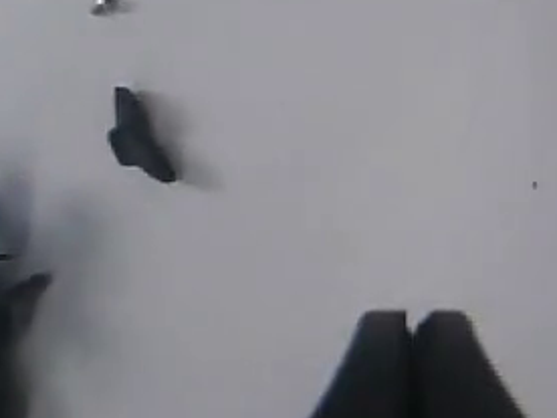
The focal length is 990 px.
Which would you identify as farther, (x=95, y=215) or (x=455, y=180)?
(x=95, y=215)

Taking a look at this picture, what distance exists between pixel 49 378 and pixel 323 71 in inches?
5.73

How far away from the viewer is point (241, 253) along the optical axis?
33.7cm

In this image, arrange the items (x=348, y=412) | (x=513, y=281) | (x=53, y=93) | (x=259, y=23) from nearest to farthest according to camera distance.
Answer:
(x=348, y=412) < (x=513, y=281) < (x=259, y=23) < (x=53, y=93)

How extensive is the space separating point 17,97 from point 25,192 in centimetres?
3.5

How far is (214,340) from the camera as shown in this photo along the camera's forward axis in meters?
0.34

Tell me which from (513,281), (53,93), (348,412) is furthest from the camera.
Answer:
(53,93)

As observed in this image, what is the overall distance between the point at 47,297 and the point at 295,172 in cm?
10.4

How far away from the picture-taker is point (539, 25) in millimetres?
294

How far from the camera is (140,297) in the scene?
1.158 ft

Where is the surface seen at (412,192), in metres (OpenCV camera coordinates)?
(0.042, -0.005, 0.311)

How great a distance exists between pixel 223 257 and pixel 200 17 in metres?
0.08

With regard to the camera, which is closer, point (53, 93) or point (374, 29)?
point (374, 29)

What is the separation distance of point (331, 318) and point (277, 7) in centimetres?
10.5

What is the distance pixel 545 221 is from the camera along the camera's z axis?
0.959 ft

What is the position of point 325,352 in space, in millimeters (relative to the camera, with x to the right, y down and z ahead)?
(15, 45, 322)

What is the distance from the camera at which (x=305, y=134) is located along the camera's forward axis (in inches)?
12.91

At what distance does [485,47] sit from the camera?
301 millimetres

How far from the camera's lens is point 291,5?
331 millimetres

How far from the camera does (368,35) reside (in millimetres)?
319

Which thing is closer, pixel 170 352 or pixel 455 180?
pixel 455 180

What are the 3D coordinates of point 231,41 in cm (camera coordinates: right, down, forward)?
(-1.6, -5.7, 34.1)

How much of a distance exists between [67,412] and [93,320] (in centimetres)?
3.3
